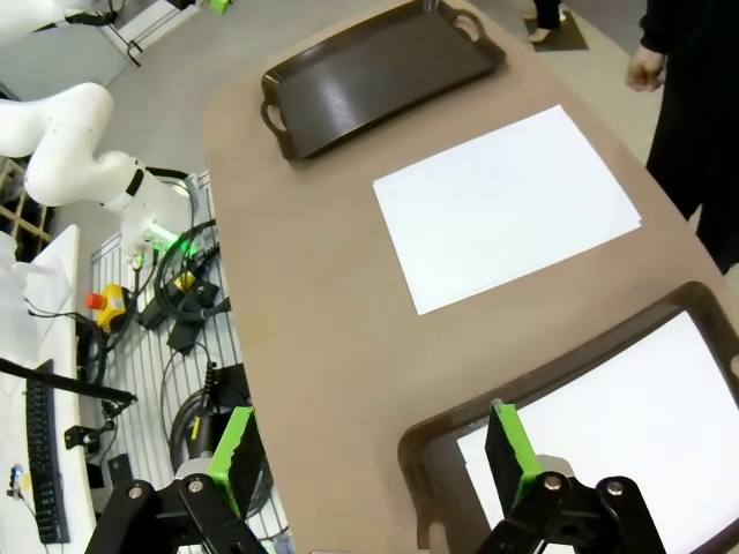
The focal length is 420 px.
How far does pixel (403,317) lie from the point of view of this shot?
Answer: 489 millimetres
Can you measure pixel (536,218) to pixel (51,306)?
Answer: 1128 millimetres
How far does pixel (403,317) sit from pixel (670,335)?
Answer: 312 millimetres
